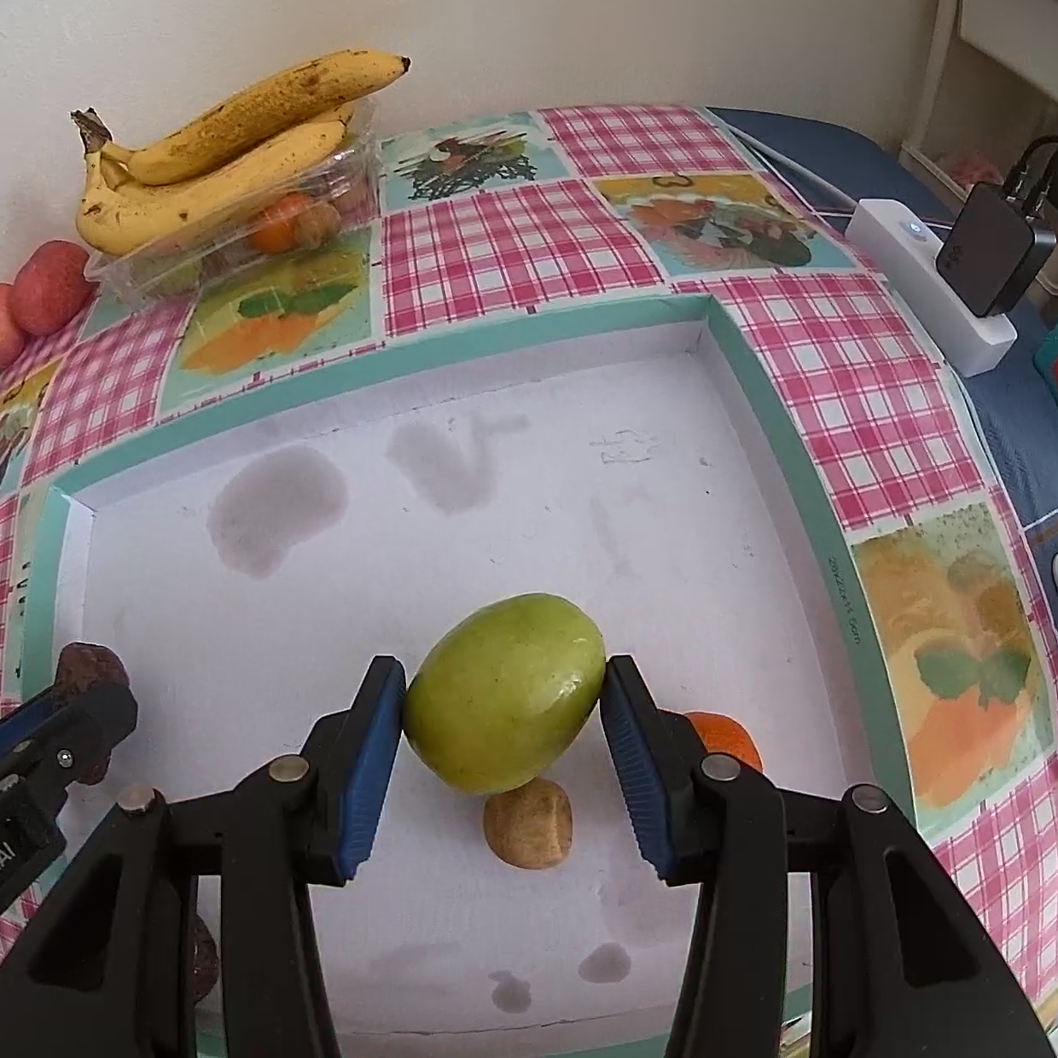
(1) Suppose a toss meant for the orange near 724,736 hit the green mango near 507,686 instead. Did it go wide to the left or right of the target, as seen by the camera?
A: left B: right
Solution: A
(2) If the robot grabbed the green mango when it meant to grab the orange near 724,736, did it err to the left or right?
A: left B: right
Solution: A
